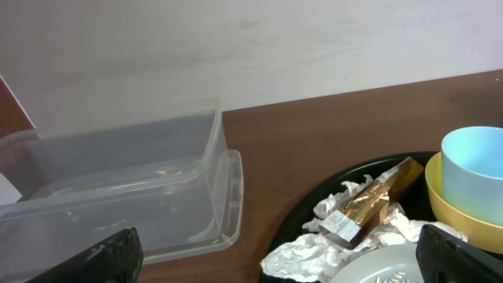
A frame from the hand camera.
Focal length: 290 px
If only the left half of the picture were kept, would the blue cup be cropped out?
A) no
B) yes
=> B
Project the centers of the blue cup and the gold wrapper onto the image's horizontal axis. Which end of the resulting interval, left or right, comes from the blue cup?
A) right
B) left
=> A
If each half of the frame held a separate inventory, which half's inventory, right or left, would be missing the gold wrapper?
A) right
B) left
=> B
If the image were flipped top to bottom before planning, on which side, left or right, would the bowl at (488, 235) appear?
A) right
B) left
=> A
